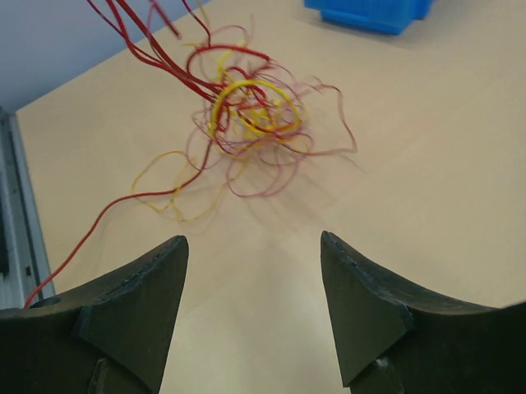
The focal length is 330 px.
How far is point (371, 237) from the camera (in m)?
0.265
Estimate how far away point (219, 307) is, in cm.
26.1
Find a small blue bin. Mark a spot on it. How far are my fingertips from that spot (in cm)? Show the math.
Where the fingertips would meet: pixel (253, 241), depth ~ 14.9 cm
Small blue bin: pixel (388, 16), depth ~ 38.1 cm
Ahead = object depth - fingertip depth = 38.1 - 14.9 = 23.2 cm
Right of the fingertips ~ 15.2 cm
Down from the fingertips ~ -23.6 cm
Distance = sqrt(ahead**2 + right**2 + down**2) = sqrt(23.2**2 + 15.2**2 + (-23.6)**2) = 36.4 cm
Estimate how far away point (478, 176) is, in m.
0.273
